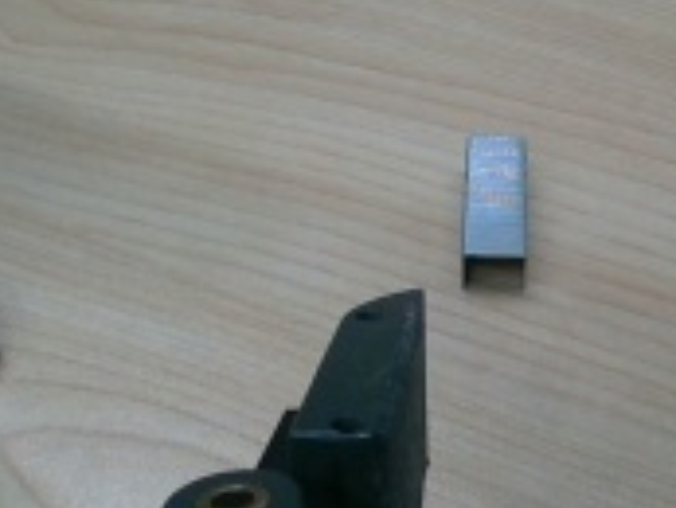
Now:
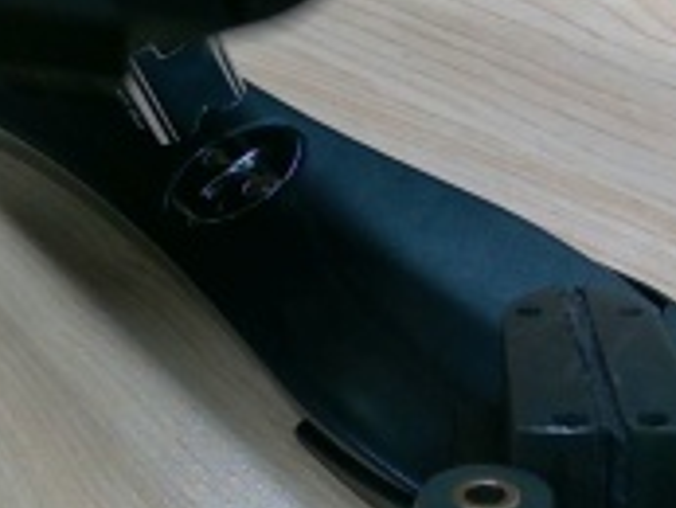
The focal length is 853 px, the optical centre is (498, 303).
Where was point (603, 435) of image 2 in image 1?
on the gripper
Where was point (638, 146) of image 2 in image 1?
out of view
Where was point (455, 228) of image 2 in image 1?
out of view
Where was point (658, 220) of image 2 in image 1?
out of view
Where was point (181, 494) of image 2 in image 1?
out of view
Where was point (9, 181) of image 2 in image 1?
out of view
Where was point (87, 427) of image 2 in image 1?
out of view
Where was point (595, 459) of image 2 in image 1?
on the gripper
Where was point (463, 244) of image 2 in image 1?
out of view
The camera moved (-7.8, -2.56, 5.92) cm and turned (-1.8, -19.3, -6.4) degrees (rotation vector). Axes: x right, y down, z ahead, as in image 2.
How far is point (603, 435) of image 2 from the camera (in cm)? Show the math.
Same point in image 1: it moves with the camera, so can't triangulate
Depth ≈ 6.7 cm
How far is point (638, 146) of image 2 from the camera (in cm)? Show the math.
Same point in image 1: out of view, so can't triangulate
Depth ≈ 16.7 cm
